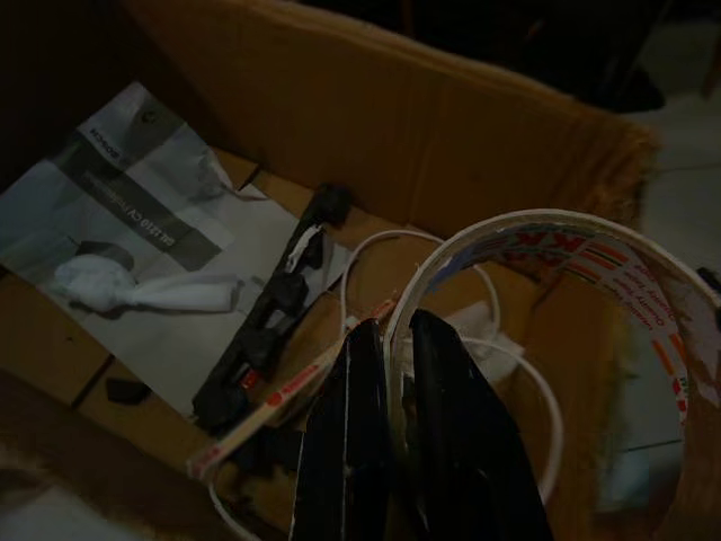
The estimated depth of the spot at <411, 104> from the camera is 23 cm.
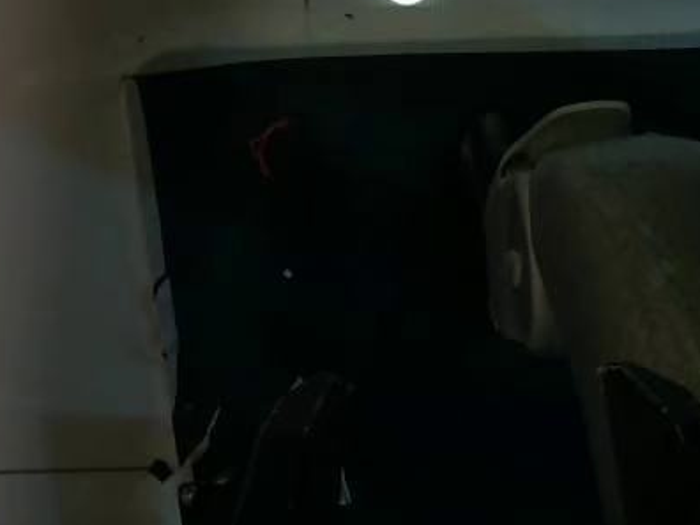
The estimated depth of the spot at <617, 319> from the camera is 14 cm.
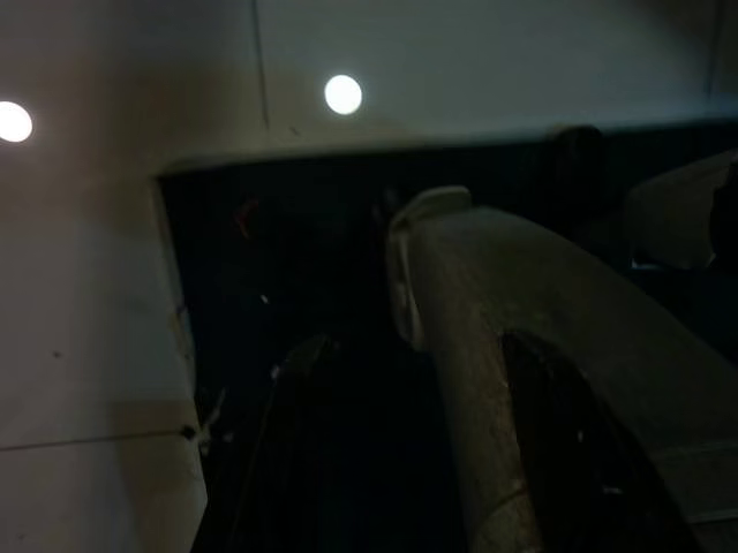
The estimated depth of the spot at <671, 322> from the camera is 13 cm.
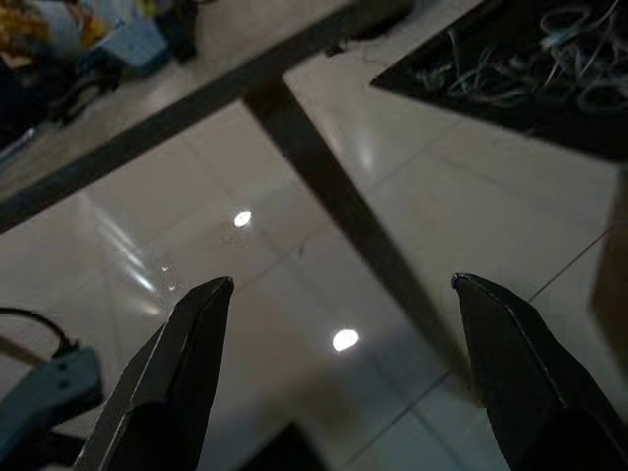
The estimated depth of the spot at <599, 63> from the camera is 113 cm.
